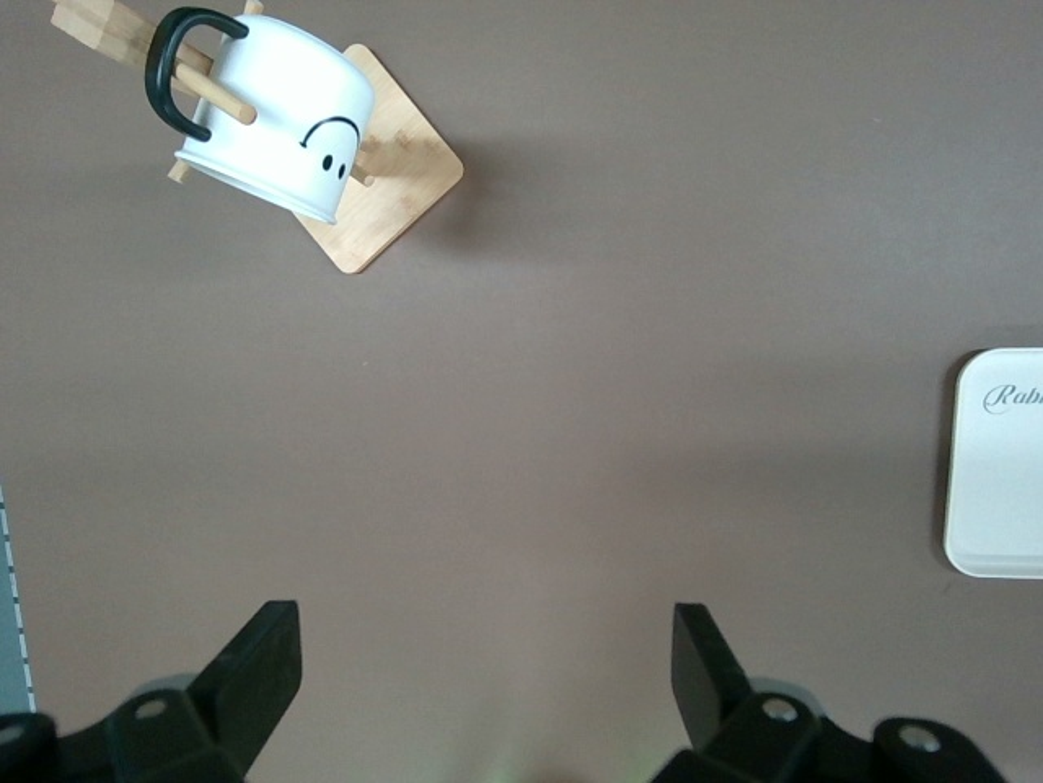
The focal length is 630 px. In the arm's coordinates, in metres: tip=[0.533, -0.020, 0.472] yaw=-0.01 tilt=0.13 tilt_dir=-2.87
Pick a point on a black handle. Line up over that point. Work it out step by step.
Black handle: pixel (175, 25)
Spot straight below the gripper: (574, 401)
Gap right in the image ≈ -0.177 m
Gap up in the image ≈ 0.230 m
Image right, in the arm's axes = (cos(yaw), sin(yaw)) = (cos(-0.01), sin(-0.01)) = (1.000, -0.010)
Image up, in the arm's axes = (-sin(yaw), cos(yaw)) = (0.010, 1.000)
Move = gap right × image right + gap up × image up = -0.177 × (1.000, -0.010) + 0.230 × (0.010, 1.000) = (-0.175, 0.232) m
Target = tip + move = (0.533, -0.020) + (-0.175, 0.232) = (0.358, 0.212) m
Length of the move = √((-0.175)² + 0.232²) = 0.291 m
Lined up before the move (within 0.02 m)? 0.291 ≥ 0.02, so no
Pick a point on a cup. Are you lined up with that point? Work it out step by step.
Cup: pixel (290, 159)
Spot straight below the gripper: (574, 401)
Gap right in the image ≈ -0.139 m
Gap up in the image ≈ 0.173 m
Image right, in the arm's axes = (cos(yaw), sin(yaw)) = (cos(-0.01), sin(-0.01)) = (1.000, -0.010)
Image up, in the arm's axes = (-sin(yaw), cos(yaw)) = (0.010, 1.000)
Move = gap right × image right + gap up × image up = -0.139 × (1.000, -0.010) + 0.173 × (0.010, 1.000) = (-0.137, 0.174) m
Target = tip + move = (0.533, -0.020) + (-0.137, 0.174) = (0.396, 0.154) m
Length of the move = √((-0.137)² + 0.174²) = 0.221 m
Lined up (within 0.02 m)? 0.221 ≥ 0.02, so no
